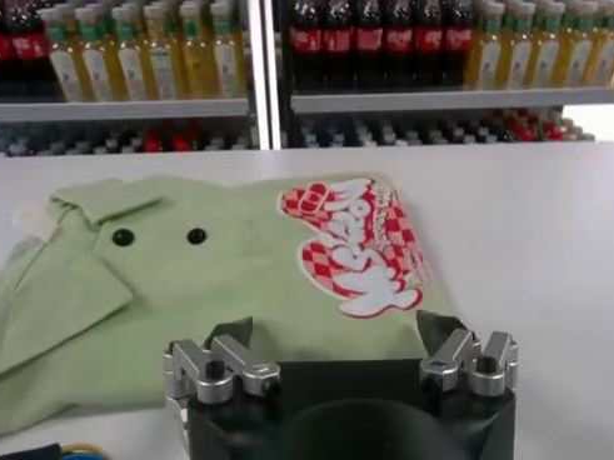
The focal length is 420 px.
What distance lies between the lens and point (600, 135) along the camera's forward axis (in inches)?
63.40

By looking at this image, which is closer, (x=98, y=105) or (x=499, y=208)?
(x=499, y=208)

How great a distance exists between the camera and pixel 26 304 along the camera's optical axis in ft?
0.798

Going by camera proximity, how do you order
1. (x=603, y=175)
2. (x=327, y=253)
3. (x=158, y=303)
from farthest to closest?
(x=603, y=175)
(x=327, y=253)
(x=158, y=303)

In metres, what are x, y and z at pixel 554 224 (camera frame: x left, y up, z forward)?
(-0.222, 0.005, 0.360)

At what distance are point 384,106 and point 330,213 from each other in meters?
0.738

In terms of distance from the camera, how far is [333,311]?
0.249 metres

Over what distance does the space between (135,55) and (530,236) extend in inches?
36.33

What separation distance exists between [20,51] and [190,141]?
0.398 meters

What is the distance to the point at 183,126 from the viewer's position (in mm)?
1186

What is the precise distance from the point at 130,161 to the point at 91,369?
32.2cm

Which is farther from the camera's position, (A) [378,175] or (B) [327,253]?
(A) [378,175]

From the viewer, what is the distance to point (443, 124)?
1242 mm

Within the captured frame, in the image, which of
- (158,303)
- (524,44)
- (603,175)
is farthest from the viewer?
(524,44)

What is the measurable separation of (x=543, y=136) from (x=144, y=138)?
107.1 cm

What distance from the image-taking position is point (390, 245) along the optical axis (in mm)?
303

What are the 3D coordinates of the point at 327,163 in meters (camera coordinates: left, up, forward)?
(-0.024, 0.077, 0.479)

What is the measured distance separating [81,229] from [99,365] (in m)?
0.111

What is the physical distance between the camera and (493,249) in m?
0.331

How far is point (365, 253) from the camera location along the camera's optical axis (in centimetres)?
29.8

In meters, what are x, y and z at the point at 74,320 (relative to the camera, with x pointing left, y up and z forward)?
(0.129, -0.051, 0.236)

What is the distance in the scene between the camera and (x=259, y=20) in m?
0.798

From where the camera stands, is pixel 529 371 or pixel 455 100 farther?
pixel 455 100
